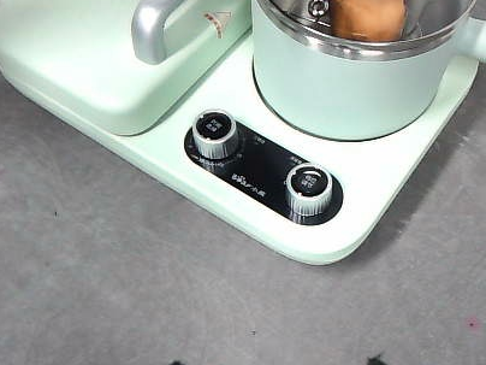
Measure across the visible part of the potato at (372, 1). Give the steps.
Actual size ~ 5.3 cm
Edges: (330, 1), (404, 1)
Size in pixels = 404 - 330 = 74 px
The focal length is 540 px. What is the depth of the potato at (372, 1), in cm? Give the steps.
Depth = focal length * actual size / size in pixels = 540 * 5.3 / 74 = 38.7 cm
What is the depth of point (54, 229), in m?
0.451
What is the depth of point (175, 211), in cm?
45.9
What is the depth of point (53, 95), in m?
0.430
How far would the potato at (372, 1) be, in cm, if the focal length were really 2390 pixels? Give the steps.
Depth = focal length * actual size / size in pixels = 2390 * 5.3 / 74 = 171.2 cm
